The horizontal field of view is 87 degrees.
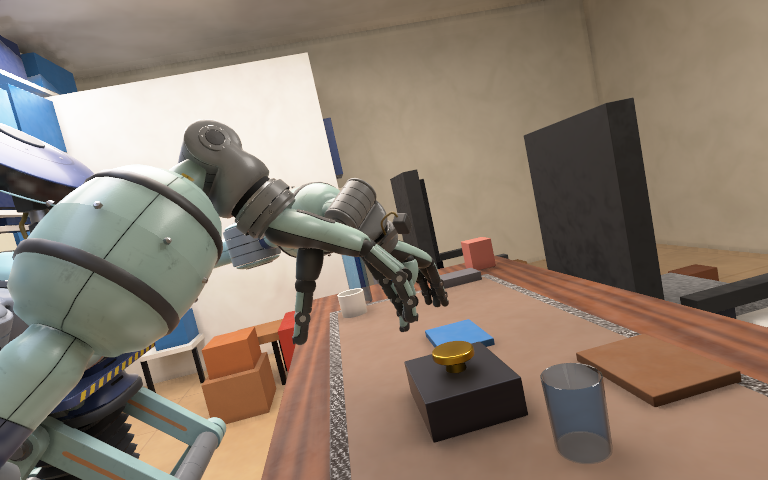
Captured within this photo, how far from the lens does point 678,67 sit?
151.78 inches

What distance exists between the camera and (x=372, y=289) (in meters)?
1.794

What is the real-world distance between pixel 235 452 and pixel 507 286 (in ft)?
5.794

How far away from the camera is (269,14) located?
376.2 centimetres

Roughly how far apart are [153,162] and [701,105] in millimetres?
4923

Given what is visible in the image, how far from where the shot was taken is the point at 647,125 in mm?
4362

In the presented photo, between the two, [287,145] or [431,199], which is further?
[431,199]

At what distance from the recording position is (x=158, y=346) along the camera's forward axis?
3301 mm

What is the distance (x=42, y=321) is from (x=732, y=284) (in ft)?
5.263

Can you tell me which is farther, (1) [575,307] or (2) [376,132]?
(2) [376,132]

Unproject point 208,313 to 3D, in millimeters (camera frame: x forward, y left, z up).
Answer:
(3592, 1558, -653)

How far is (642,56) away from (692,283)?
143.99 inches

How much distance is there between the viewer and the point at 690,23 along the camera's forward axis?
3644 millimetres

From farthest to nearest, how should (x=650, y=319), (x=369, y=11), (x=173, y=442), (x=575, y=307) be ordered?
(x=369, y=11) > (x=173, y=442) > (x=575, y=307) > (x=650, y=319)

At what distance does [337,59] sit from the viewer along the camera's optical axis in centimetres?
455.2

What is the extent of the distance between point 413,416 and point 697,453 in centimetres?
37.8

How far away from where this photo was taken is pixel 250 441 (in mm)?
2245

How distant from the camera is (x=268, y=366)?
2799 millimetres

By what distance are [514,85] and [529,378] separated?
4813mm

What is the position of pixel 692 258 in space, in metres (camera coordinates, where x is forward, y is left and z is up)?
(3.775, -2.879, -0.173)

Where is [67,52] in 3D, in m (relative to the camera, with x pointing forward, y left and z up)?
(3.653, 2.858, 1.693)

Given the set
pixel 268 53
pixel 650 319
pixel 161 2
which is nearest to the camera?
pixel 650 319

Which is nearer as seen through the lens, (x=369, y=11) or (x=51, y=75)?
(x=51, y=75)
